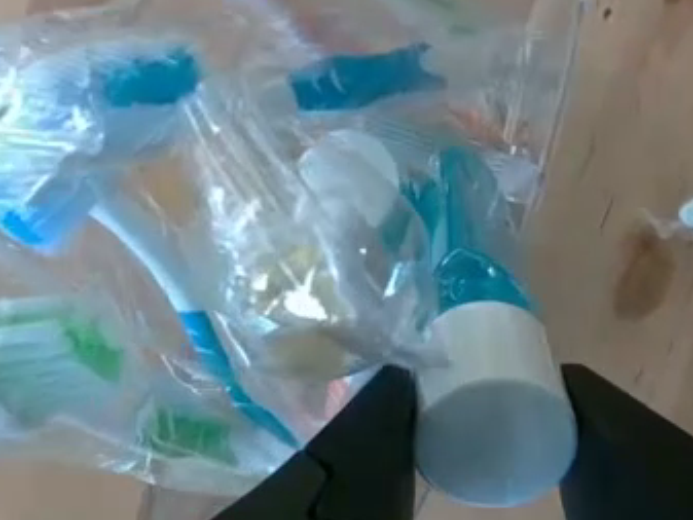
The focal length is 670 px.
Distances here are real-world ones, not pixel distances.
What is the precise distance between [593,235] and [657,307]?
0.035 m

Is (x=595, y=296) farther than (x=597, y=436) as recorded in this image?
Yes

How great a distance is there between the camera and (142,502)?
249 mm

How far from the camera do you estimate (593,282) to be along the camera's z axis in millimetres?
232

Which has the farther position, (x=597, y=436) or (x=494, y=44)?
(x=494, y=44)

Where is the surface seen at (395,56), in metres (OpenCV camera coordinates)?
(0.017, -0.070, 0.231)

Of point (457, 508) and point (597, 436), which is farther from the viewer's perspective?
point (457, 508)

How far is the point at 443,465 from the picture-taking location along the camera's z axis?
0.088m

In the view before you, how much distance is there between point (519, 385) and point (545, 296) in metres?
0.157

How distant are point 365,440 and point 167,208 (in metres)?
0.179

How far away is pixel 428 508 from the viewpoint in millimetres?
239

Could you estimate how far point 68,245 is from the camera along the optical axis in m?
0.244

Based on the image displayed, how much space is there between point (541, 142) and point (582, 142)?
0.015 metres

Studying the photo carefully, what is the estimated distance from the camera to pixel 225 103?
232 millimetres

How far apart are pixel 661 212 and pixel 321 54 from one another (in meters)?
0.132

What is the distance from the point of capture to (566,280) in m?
0.233

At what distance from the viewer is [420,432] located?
3.43 inches

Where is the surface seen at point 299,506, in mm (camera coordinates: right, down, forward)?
(-4, 23, 63)

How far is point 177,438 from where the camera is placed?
239 millimetres

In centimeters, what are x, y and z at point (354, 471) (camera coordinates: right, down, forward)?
(0.1, 2.2, 7.0)

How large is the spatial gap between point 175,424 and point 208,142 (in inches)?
3.86
